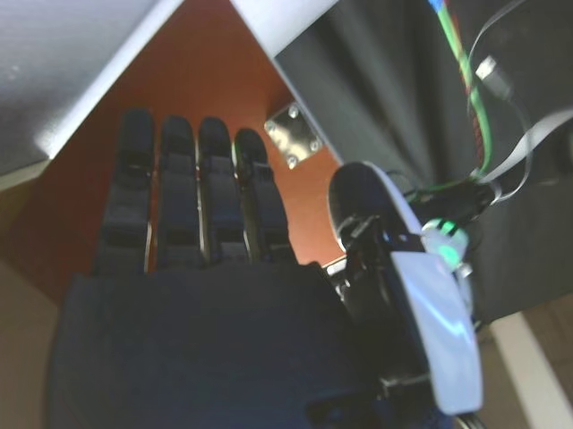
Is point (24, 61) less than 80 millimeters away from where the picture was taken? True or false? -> False
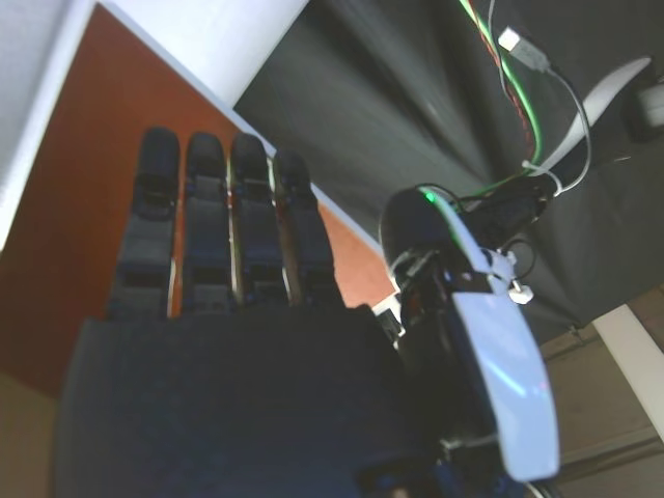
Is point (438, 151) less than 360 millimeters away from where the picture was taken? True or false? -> False
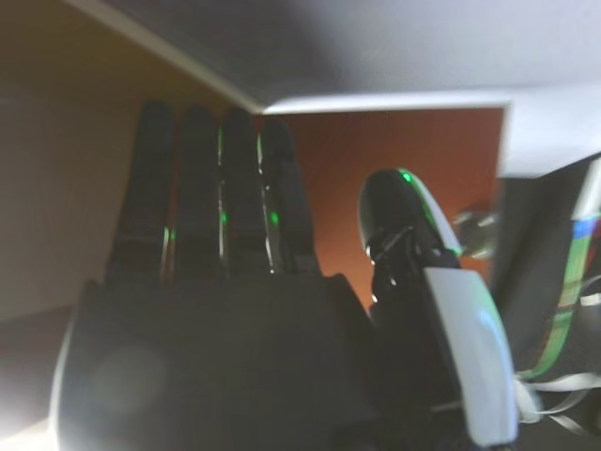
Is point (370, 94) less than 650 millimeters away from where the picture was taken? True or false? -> True
